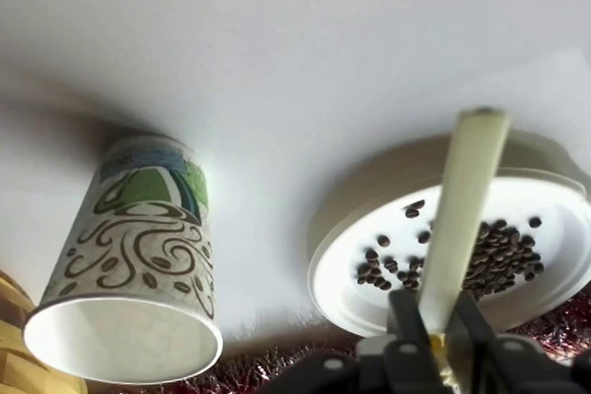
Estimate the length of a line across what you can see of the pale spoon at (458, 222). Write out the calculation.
True span ≈ 1.2 cm
Endpoints: (435, 216), (478, 228)
Apparent span = √((478 - 435)² + (228 - 216)²) = 45 px
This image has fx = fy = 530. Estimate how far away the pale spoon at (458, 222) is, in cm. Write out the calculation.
Distance from the camera = focal length · true span / apparent span = 530 · 1.2 / 45 = 14.1 cm
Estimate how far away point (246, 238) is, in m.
0.37
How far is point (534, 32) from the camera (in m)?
0.25
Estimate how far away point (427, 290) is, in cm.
15.1
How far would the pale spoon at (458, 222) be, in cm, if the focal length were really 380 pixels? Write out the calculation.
Distance from the camera = focal length · true span / apparent span = 380 · 1.2 / 45 = 10.1 cm
